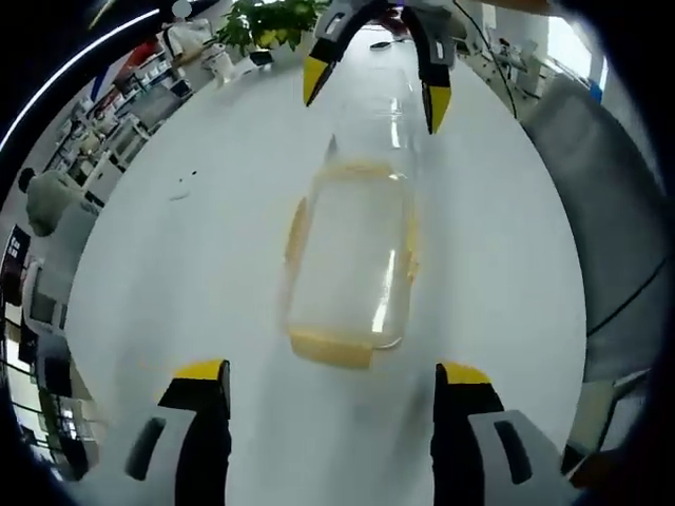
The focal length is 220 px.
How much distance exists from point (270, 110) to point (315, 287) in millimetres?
392

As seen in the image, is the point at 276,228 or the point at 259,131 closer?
the point at 276,228

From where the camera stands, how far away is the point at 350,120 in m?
0.295

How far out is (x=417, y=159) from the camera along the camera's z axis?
237 millimetres

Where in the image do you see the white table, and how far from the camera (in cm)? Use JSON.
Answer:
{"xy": [179, 264], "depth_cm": 24.4}

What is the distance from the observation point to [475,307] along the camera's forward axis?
161 mm

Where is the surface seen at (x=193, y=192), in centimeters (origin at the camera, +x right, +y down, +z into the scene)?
(-23.1, -11.3, 30.3)

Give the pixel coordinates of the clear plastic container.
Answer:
(348, 264)

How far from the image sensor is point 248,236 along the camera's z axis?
23.6 cm

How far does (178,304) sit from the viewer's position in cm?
21.9

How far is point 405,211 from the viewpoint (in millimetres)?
211

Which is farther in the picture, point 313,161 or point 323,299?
point 313,161

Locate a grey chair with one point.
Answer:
(601, 211)

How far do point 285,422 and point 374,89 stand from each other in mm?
527

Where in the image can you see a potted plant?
[264,21]

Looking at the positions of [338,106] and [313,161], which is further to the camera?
[338,106]

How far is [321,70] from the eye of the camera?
13.8 centimetres

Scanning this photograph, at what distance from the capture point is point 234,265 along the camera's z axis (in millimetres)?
224

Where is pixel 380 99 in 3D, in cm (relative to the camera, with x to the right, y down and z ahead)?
(8.3, -28.7, 31.4)

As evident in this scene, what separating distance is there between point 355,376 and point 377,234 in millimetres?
128

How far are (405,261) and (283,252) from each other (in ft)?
0.385
